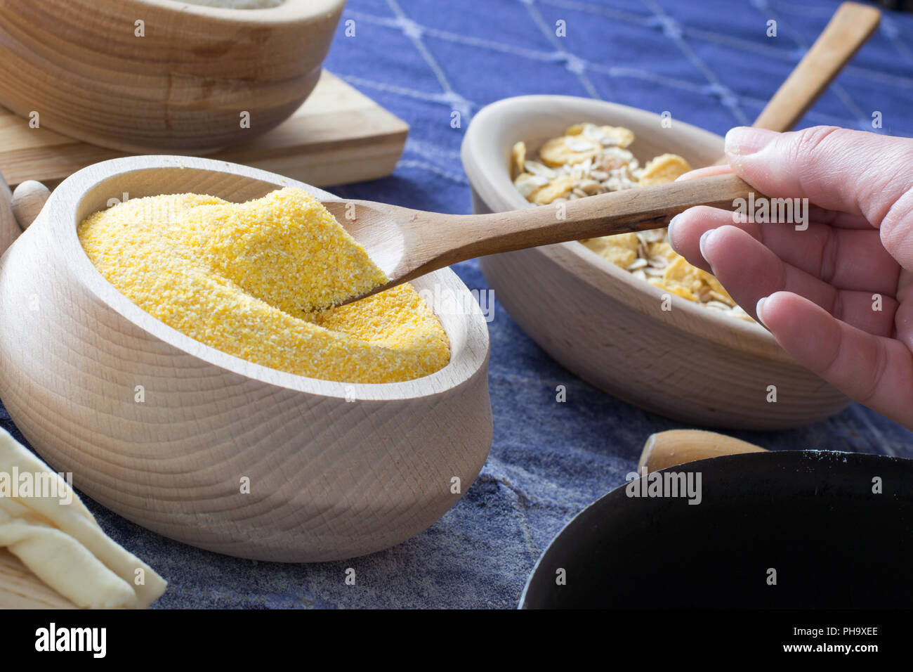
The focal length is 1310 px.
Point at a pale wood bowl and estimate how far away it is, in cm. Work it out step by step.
Position in the image: (626, 304)
Edge pixels: (473, 118), (758, 428)
Span in the image = sqrt((758 - 473)**2 + (428 - 118)**2) = 421 px
Real span ~ 15.9 cm
Depth = focal length * real span / span in the image = 1310 * 15.9 / 421 = 49.5 cm
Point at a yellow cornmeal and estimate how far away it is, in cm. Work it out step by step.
Position in the image: (265, 285)
Edge pixels: (84, 221), (448, 350)
Span in the image = sqrt((448 - 84)**2 + (350 - 221)**2) = 386 px
Real span ~ 12.0 cm
Depth = focal length * real span / span in the image = 1310 * 12.0 / 386 = 40.7 cm
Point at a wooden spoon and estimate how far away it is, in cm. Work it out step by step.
Position in the image: (517, 230)
Edge pixels: (364, 244), (751, 189)
Span in the image = sqrt((751 - 364)**2 + (244 - 189)**2) = 391 px
Real span ~ 13.1 cm
Depth = focal length * real span / span in the image = 1310 * 13.1 / 391 = 43.9 cm
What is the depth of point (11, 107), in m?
0.517
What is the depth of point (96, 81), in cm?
49.2
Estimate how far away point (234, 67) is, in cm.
50.6
